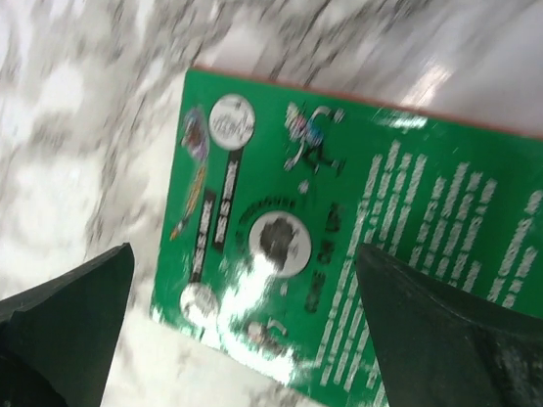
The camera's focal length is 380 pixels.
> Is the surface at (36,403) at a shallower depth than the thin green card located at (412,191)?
Yes.
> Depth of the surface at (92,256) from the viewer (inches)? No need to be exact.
About 10 in.
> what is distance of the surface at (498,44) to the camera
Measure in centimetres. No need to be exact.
About 14 cm.
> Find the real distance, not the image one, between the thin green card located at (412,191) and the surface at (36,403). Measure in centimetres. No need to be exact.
About 13 cm.
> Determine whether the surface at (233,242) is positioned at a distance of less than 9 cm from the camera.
No.
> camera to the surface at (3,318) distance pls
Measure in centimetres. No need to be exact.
About 8 cm.
